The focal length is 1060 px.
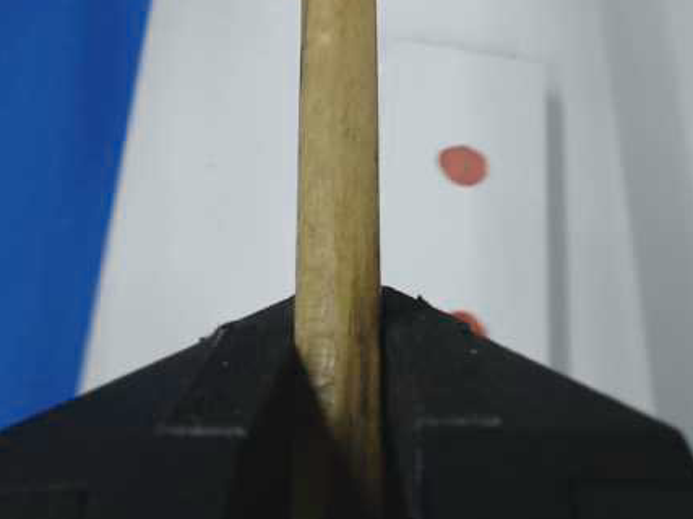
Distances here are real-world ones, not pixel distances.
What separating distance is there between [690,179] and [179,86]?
18.4cm

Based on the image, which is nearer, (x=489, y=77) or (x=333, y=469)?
(x=333, y=469)

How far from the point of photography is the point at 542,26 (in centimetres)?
40.0

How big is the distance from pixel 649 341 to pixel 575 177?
6.4cm

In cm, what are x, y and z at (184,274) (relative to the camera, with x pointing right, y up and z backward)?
(-5.1, -0.5, -33.3)

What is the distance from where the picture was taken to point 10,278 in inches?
12.84

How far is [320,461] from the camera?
0.400 ft

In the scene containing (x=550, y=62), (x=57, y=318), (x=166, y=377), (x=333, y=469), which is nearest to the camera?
(x=166, y=377)

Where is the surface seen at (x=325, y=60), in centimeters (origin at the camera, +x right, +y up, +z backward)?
(-0.3, 2.5, -13.5)

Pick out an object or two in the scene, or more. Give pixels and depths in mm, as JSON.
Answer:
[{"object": "handle", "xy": [336, 148], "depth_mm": 131}]

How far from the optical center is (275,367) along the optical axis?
10.5cm

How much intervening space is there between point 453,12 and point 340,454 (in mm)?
301

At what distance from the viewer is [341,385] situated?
124mm

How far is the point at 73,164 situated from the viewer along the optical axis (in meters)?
0.347

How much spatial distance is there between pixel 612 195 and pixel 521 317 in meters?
0.069

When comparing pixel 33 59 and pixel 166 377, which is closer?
pixel 166 377

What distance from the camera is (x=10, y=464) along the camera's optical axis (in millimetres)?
80

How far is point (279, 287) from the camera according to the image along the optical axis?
13.20 inches
